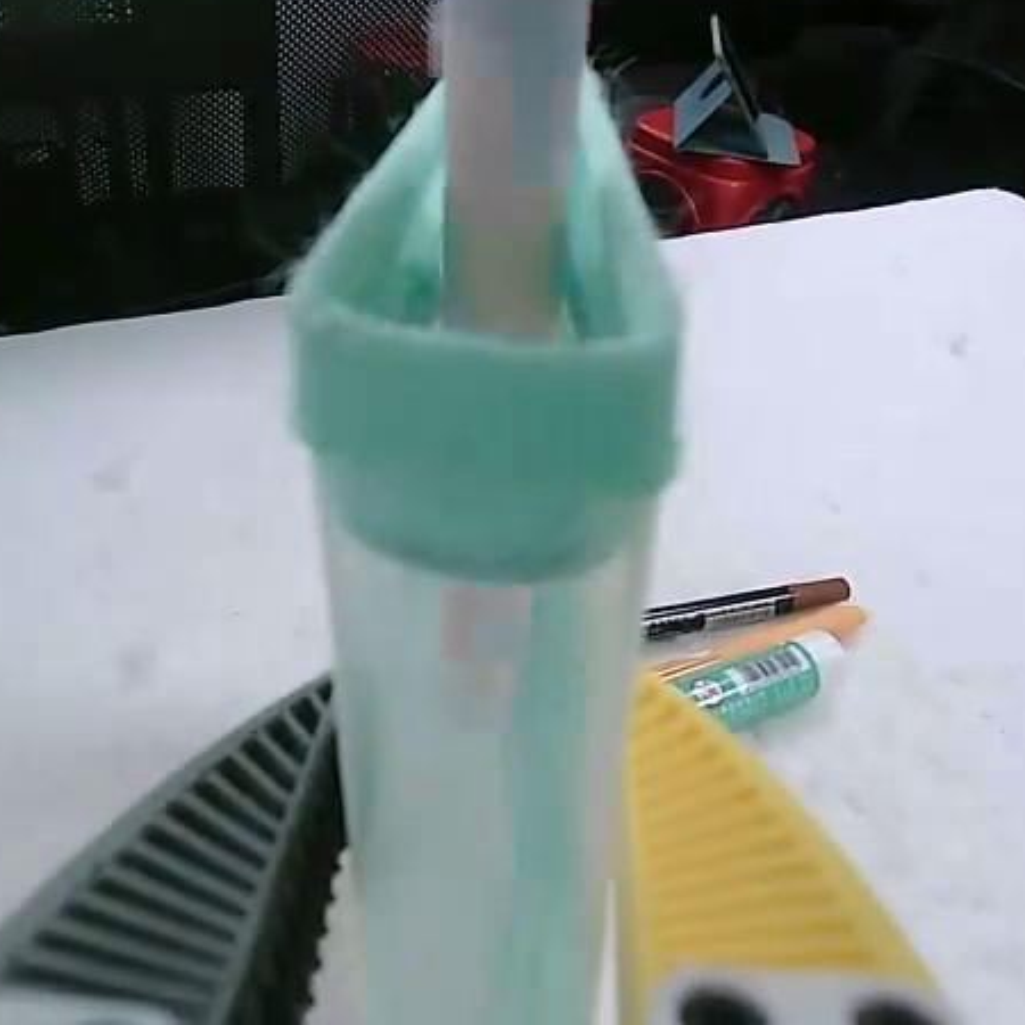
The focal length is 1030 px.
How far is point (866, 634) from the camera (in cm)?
33.8
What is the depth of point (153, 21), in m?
0.55
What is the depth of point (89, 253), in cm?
62.1
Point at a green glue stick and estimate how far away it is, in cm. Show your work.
Pixel: (755, 689)
Endpoints: (753, 654), (774, 716)
Size in the image = √((774 − 753)² + (716 − 654)²) = 65 px
True size ≈ 1.9 cm
Depth = focal length × true size ÷ size in the image = 1030 × 1.9 ÷ 65 = 30.1 cm
